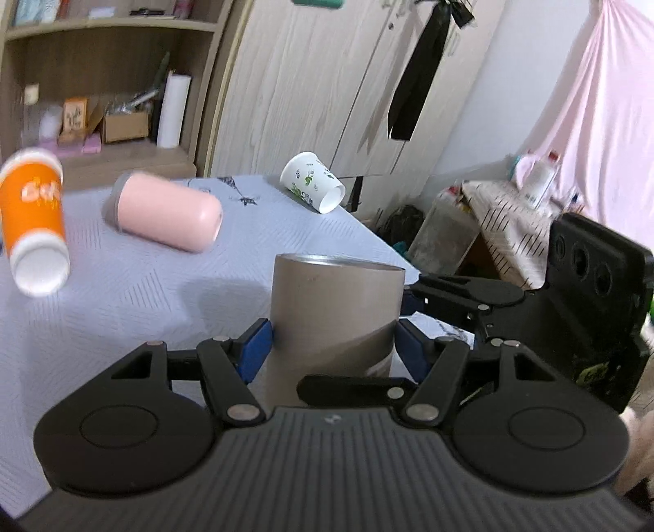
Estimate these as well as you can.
Along its longest axis, the white patterned cup at pixel [307, 178] measures 3.9 in.
The white patterned cup at pixel [307, 178] has a depth from the camera of 17.1 in.
The real-world distance between the white patterned cup at pixel [307, 178] and the pink cup at pixel [153, 207] is approximately 9.2 in.
The white patterned cup at pixel [307, 178] has a width of 2.4 in.
